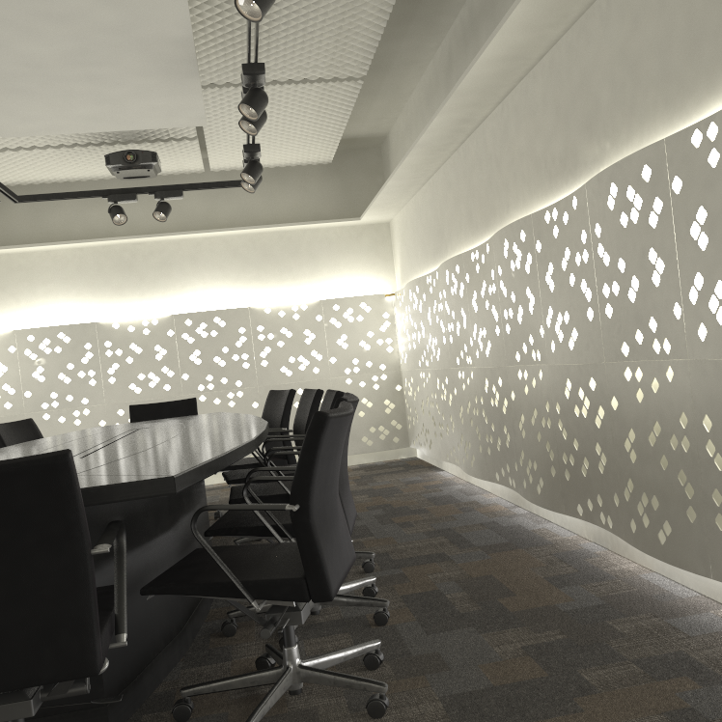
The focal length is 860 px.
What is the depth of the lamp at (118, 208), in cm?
533.1
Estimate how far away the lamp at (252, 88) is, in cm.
342.8
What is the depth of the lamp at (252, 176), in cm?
480.7
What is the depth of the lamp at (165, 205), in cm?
539.4
